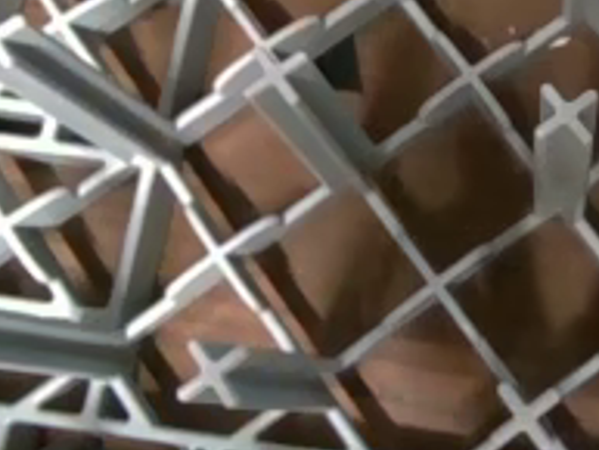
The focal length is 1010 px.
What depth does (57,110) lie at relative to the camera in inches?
9.23

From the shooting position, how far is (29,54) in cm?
21.2

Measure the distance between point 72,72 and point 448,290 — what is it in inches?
4.00

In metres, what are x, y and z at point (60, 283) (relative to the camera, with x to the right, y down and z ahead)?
(-0.057, 0.014, 0.278)

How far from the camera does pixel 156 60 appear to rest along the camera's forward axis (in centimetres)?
29.0

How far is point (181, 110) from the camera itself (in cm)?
28.0

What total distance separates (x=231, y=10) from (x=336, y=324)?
3.47 inches

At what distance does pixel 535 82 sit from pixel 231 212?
8.7cm

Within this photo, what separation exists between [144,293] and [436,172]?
0.261ft

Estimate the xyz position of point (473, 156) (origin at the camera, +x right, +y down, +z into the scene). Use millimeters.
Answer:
(46, -18, 264)

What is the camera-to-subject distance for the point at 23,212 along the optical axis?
0.28 metres

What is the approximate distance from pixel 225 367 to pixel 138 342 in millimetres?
28

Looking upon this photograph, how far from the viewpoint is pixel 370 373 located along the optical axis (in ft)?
0.86

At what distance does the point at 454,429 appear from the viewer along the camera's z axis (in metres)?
0.25

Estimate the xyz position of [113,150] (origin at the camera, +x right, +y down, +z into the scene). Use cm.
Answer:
(-4.4, -1.9, 26.7)

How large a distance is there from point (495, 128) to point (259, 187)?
0.06 m

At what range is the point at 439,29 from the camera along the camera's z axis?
10.82 inches

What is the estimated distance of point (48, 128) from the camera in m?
0.29
